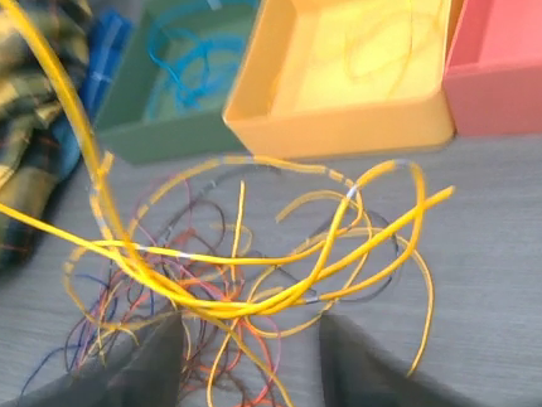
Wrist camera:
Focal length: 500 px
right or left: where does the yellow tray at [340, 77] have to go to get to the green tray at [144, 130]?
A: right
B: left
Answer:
B: left
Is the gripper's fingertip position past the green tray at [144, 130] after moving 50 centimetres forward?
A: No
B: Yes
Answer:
B: Yes
